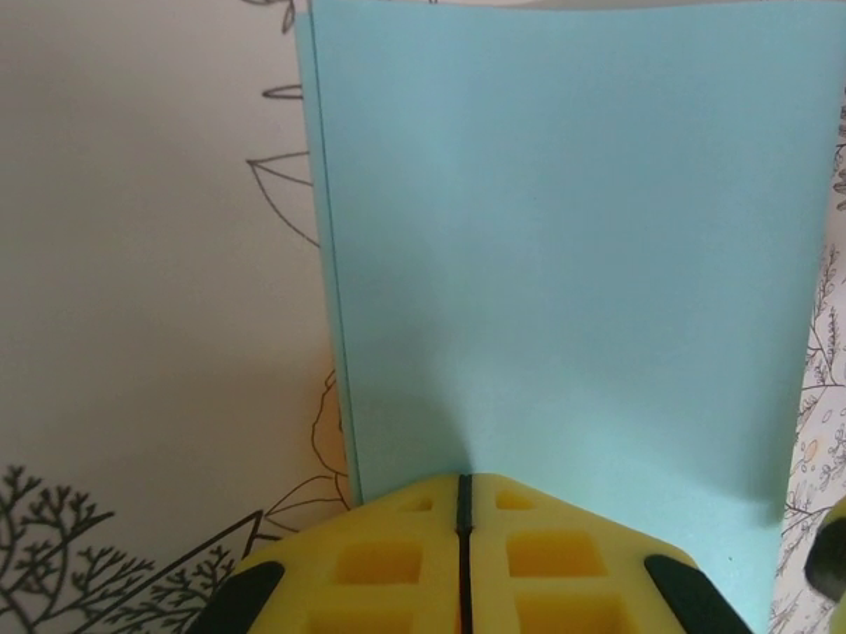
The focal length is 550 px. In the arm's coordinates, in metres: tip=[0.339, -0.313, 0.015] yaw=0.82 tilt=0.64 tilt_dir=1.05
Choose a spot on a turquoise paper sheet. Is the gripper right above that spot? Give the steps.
Turquoise paper sheet: pixel (570, 276)
Spot straight below the gripper: (459, 495)
Error right in the image ≈ 0.020 m
Error up in the image ≈ 0.038 m
Image right, in the arm's axes = (cos(yaw), sin(yaw)) = (cos(0.82), sin(0.82)) = (0.682, 0.731)
Image up, in the arm's axes = (-sin(yaw), cos(yaw)) = (-0.731, 0.682)
Move = error right · image right + error up · image up = 0.020 · (0.682, 0.731) + 0.038 · (-0.731, 0.682) = (-0.014, 0.041) m
New position = tip + move = (0.339, -0.313) + (-0.014, 0.041) = (0.325, -0.272) m
Length of the move = √((-0.014)² + 0.041²) = 0.043 m
Lined up (within 0.02 m)? 0.043 ≥ 0.02, so no
